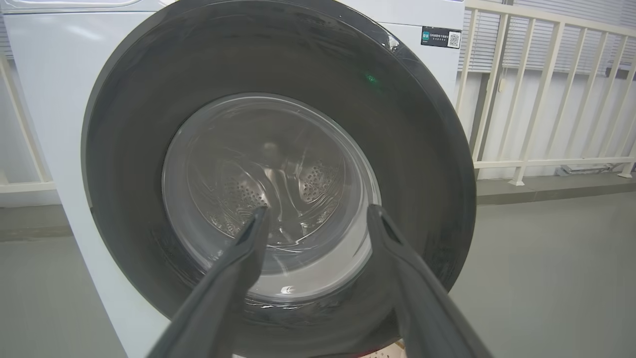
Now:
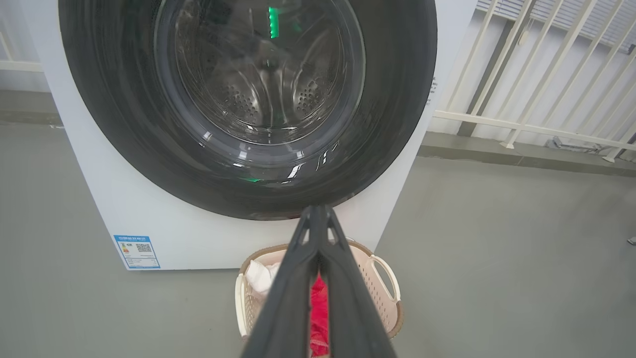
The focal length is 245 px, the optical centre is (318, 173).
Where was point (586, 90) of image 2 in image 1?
[578, 117]
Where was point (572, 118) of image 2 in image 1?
[572, 145]
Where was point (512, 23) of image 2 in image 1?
[487, 74]
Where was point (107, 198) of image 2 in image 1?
[125, 326]
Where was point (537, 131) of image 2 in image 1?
[543, 164]
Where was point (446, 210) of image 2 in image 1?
[474, 269]
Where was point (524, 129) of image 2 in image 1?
[529, 164]
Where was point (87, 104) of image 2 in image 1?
[107, 246]
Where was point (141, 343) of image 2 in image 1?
out of view
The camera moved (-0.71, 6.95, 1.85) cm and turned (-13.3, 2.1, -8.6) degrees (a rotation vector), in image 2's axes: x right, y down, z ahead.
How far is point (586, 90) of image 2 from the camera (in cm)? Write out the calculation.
Same point in image 1: (578, 117)
Lens distortion: too large to triangulate
Depth ≈ 142.2 cm
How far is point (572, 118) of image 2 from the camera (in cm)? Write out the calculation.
Same point in image 1: (572, 145)
Lens distortion: too large to triangulate
Depth ≈ 151.5 cm
